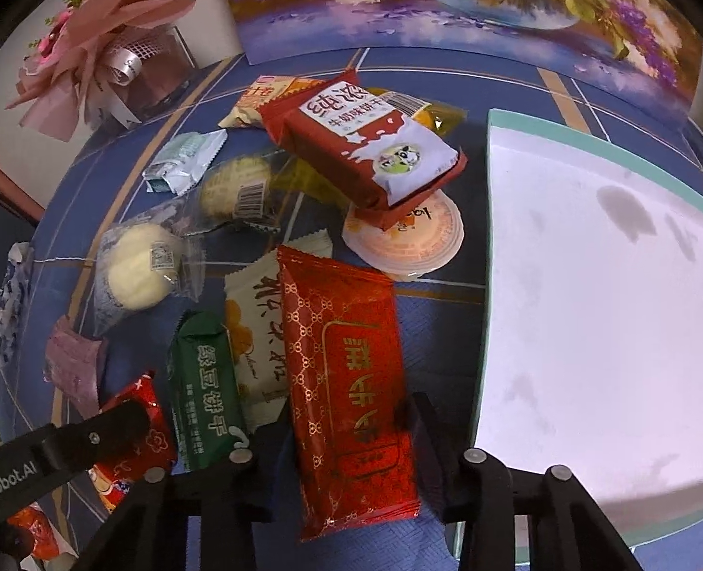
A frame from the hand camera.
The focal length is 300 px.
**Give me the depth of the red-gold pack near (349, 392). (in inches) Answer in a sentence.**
The depth of the red-gold pack near (349, 392) is 4.1 in.

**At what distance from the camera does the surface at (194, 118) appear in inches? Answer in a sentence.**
Along the camera's viewing axis, the surface at (194, 118) is 10.7 in out.

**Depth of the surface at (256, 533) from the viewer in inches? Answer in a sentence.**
By my estimate, the surface at (256, 533) is 4.2 in from the camera.

